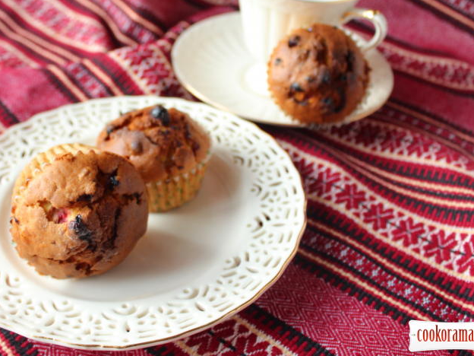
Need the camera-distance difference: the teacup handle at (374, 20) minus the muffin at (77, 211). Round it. 13cm
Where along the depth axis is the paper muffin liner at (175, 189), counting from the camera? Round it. 36cm
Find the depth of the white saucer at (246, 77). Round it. 48cm
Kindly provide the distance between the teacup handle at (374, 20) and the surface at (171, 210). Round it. 19cm
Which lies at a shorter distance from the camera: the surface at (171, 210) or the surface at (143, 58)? the surface at (171, 210)
